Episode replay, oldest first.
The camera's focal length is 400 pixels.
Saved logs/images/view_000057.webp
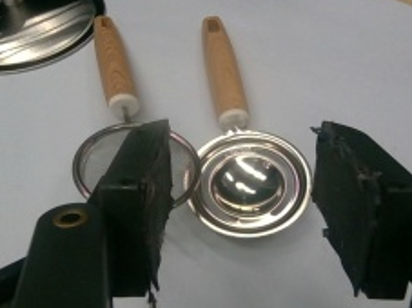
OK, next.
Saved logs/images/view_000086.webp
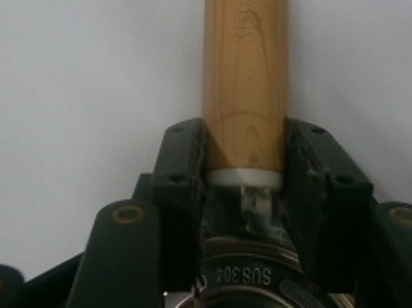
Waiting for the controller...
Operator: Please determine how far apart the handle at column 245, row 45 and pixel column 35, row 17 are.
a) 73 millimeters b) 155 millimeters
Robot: a)
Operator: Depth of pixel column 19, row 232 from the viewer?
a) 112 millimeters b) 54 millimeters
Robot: a)
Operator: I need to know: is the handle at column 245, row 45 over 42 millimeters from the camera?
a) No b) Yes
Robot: b)
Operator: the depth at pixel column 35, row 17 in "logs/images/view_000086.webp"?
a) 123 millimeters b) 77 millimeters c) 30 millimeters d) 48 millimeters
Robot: a)
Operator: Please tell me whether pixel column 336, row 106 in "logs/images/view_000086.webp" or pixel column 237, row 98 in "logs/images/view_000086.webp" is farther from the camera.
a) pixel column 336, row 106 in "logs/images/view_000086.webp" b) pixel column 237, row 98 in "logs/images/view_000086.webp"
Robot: a)
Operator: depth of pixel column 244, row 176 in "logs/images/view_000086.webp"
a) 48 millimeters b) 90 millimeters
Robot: b)
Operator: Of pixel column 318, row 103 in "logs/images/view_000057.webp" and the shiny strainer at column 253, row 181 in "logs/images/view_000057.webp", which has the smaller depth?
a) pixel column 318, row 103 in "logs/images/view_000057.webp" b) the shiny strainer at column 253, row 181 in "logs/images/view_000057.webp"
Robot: b)
